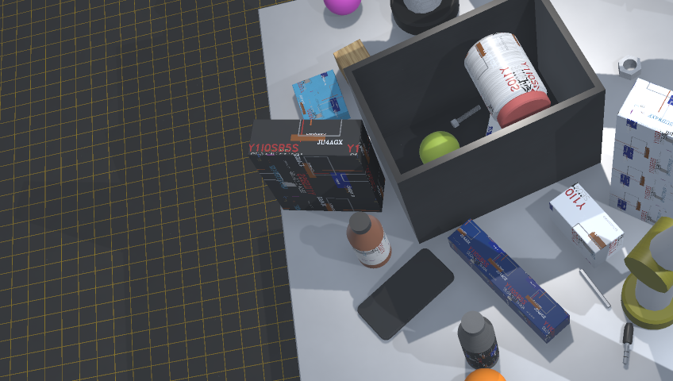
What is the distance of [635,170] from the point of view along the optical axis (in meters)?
1.313

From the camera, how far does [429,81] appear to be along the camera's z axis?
149.0 centimetres

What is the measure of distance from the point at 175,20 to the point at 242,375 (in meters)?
0.991

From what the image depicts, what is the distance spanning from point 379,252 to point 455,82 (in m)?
0.291

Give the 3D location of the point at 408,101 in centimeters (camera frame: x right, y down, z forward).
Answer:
(11.0, -13.6, 151.8)

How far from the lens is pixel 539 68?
1.571m

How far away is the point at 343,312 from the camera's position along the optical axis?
148.0cm

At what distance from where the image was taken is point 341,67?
1601 millimetres

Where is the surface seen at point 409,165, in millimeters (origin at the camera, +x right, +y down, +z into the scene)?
(114, -39, 1555)

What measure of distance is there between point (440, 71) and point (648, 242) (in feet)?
1.403

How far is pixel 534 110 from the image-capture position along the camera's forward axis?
4.414 feet

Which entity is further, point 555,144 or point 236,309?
point 236,309

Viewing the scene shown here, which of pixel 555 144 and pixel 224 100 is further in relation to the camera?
pixel 224 100

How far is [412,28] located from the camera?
5.367 feet

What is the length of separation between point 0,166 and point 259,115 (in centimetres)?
69.4

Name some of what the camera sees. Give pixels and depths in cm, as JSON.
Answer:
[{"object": "jar", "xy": [505, 78], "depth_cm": 133.2}, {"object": "bolt", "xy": [465, 116], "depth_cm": 156.0}]

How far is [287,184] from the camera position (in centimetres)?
147.6

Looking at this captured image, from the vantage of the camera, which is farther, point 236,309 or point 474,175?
point 236,309
